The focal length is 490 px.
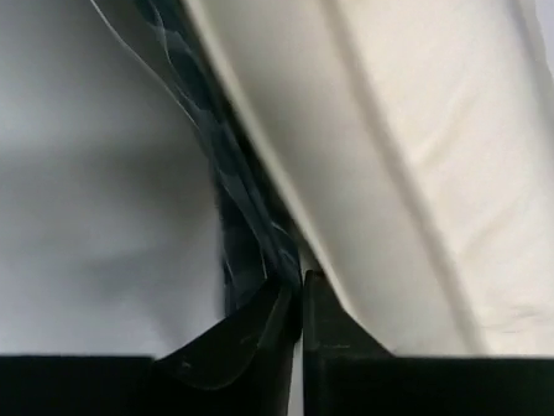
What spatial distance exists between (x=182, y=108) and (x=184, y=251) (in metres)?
0.070

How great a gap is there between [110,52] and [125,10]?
0.020 metres

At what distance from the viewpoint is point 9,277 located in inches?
7.91

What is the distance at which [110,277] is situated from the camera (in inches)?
8.84

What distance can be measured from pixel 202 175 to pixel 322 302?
152 millimetres

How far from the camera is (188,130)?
242mm

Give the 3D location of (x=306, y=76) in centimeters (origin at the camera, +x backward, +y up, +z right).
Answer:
(-12.8, 3.4, 0.8)

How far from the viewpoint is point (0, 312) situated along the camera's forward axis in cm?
20.0

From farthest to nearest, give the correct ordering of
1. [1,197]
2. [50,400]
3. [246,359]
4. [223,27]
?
[1,197], [223,27], [246,359], [50,400]

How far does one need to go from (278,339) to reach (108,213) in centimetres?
15.5

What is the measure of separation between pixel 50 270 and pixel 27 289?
0.036ft

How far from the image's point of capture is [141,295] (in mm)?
233

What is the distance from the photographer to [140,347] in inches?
9.22

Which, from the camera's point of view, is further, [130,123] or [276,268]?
[130,123]

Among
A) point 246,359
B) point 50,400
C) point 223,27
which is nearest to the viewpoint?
point 50,400

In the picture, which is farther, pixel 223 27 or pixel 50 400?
pixel 223 27

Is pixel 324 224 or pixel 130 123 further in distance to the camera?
pixel 130 123

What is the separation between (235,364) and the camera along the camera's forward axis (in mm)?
76

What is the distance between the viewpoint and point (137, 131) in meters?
0.228

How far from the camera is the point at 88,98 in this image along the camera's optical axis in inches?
8.46

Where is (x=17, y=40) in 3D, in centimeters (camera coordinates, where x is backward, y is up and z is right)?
(-19.9, 6.5, -10.0)

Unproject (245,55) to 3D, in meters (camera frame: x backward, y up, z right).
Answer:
(-0.122, 0.038, -0.008)

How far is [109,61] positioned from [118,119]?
0.025 m
